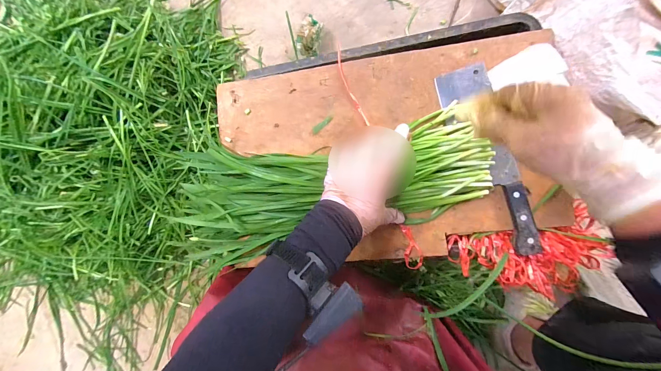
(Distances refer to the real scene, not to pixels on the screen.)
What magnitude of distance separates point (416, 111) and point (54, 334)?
1191 millimetres

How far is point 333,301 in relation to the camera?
292 millimetres

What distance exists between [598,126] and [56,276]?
3.876 ft

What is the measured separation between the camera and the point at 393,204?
375 millimetres

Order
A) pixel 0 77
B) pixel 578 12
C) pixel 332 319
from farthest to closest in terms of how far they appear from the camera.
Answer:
pixel 0 77 > pixel 578 12 > pixel 332 319

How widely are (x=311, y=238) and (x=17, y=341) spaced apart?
1.152 meters

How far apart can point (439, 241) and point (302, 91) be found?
0.310 m

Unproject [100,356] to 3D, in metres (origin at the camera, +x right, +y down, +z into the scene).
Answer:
(-0.665, 0.495, 0.808)

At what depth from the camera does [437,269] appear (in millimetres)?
569

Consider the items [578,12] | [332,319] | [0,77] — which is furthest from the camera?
[0,77]

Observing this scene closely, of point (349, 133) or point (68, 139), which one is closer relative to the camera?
point (349, 133)

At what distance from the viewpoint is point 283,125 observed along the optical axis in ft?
1.470

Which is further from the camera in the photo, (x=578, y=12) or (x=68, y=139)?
(x=68, y=139)

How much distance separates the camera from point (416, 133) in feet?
1.291

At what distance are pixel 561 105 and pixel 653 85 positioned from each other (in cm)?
30.3

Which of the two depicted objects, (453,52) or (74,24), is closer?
(453,52)

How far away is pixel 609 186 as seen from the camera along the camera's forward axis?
20.7 centimetres

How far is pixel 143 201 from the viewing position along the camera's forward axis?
698 mm

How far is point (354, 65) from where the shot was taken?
428 mm

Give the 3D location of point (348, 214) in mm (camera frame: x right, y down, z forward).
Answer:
(20, 33, 317)

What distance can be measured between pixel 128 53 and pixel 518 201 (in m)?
0.862

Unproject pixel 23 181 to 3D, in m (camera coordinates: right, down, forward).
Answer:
(-0.719, -0.009, 0.654)

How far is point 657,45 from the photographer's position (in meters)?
0.433
